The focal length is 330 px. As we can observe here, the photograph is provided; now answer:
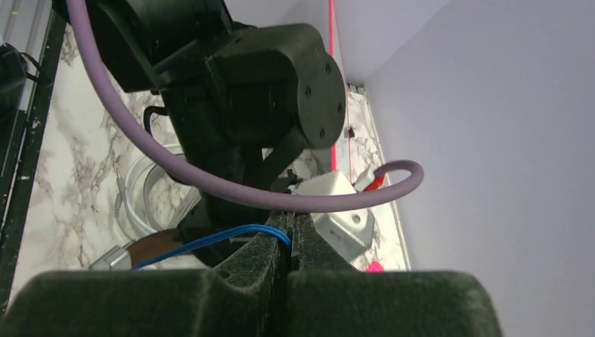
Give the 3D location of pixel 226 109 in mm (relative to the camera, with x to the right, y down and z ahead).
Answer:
(-42, -35, 195)

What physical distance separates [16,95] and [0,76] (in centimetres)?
10.9

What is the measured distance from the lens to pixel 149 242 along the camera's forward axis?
0.28 metres

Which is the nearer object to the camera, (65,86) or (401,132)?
(65,86)

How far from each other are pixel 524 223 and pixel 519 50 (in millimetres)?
318

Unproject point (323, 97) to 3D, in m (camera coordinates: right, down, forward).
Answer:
(0.016, -0.041, 0.190)

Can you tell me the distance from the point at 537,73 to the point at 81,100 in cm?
78.6

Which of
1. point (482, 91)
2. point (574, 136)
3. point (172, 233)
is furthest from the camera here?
point (482, 91)

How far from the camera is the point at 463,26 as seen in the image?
27.72 inches

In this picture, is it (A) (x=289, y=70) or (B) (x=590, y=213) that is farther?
(B) (x=590, y=213)

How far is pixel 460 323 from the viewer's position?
1.15 inches

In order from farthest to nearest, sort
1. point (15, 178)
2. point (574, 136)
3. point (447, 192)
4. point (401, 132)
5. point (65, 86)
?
point (401, 132) > point (447, 192) > point (65, 86) > point (574, 136) > point (15, 178)

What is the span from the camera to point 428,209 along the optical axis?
0.74 meters

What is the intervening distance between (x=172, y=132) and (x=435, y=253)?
60.1 cm

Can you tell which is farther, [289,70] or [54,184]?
[54,184]

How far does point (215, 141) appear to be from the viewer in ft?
0.72

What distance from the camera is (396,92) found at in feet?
2.85

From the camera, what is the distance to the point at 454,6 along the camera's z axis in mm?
730

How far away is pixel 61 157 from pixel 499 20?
81.7 cm

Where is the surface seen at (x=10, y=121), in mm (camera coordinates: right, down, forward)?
(-415, -68, 482)

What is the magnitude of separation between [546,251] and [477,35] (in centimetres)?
44.2

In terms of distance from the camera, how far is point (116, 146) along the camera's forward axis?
1.793 feet

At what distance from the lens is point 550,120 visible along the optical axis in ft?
1.77
